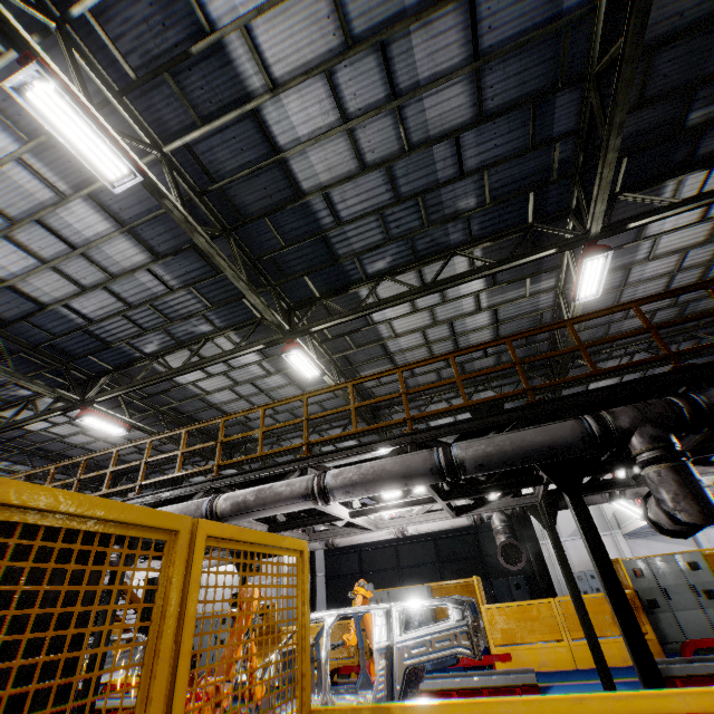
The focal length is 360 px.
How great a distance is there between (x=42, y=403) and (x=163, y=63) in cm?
1325

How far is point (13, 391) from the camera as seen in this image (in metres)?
12.5

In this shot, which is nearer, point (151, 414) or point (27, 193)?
point (27, 193)

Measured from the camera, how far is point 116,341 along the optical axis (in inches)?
430

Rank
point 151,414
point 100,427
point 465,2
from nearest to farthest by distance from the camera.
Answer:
point 465,2 → point 100,427 → point 151,414

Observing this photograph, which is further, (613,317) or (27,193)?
(613,317)

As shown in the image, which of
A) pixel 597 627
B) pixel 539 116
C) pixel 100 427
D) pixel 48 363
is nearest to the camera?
pixel 539 116

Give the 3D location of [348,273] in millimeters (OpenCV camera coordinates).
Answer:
(-225, -2232, 9586)

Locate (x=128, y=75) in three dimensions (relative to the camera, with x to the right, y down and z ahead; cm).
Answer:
(-365, -451, 571)

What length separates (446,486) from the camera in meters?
8.57

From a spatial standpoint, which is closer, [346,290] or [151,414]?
[346,290]

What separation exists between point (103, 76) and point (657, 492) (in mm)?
9734

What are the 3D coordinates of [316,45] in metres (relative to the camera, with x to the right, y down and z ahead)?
(-0.64, -4.92, 5.63)

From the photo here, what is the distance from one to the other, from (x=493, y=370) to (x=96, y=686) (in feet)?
27.5

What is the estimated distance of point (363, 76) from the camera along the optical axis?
603 cm

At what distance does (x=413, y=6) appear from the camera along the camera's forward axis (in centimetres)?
537

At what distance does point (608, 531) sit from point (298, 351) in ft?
82.0

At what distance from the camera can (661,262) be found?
10.4 metres

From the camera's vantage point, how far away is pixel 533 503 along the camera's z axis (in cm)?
827

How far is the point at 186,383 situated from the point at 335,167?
9.57 meters

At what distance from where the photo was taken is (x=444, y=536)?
17.5 meters

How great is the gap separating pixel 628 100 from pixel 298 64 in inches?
209

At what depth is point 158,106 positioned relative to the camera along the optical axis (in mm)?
6094
